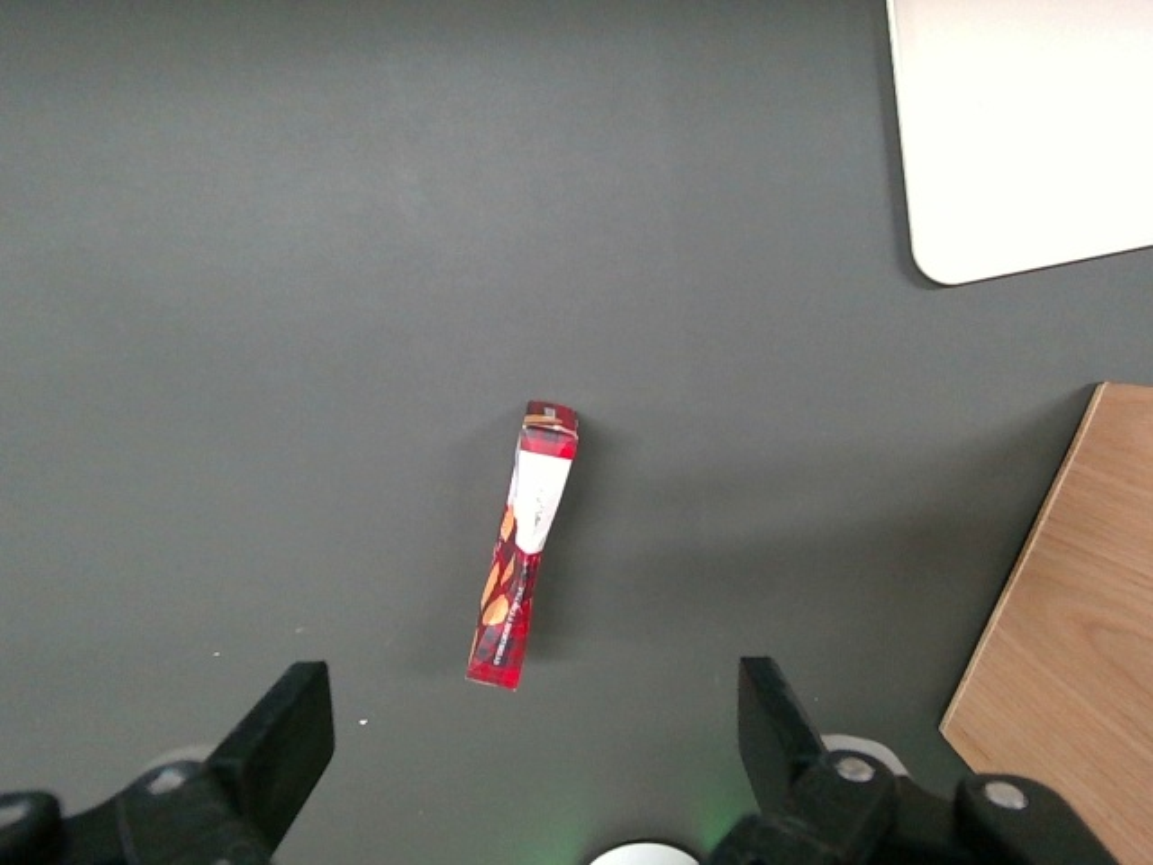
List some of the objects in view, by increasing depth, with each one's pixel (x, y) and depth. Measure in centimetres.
- red snack box: [548, 440]; 49.8 cm
- brown wooden board: [1056, 689]; 53.6 cm
- white rectangular panel: [1027, 125]; 55.1 cm

